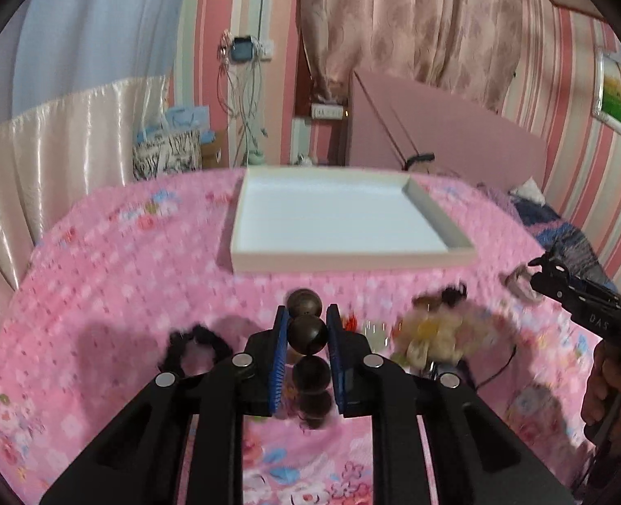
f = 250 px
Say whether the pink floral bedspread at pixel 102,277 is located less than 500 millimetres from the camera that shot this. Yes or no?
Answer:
Yes
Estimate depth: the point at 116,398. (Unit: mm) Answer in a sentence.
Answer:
From the viewpoint of this photo, the point at 116,398 is 137 millimetres away.
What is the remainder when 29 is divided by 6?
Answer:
The remainder is 5.
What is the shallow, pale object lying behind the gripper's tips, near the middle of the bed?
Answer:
It is an empty white tray or open box.
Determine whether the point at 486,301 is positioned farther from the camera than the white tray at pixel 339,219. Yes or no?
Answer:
No
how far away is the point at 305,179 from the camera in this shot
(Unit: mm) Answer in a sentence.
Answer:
From where the picture was taken, the point at 305,179 is about 436 millimetres away.
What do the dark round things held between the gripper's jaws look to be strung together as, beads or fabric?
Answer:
Beads
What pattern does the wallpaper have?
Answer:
Vertical stripes
